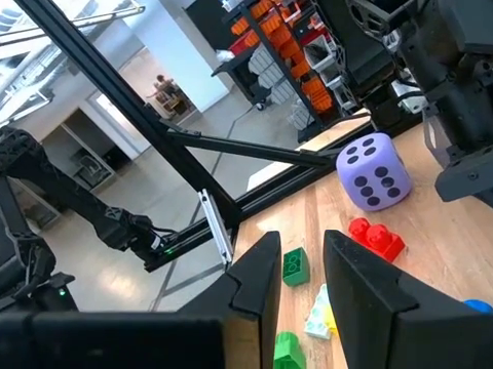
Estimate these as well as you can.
Measured only along the gripper's pointing direction, how far away from the fingertips is the purple die? [inches] Leave out the unit.
12.2
Measured only along the gripper's pointing direction, how far away from the fingertips is the green brick located at (295, 259)? [inches] Leave out the unit.
11.8
Is the target, the purple die, left or right of where the fingers are?
right
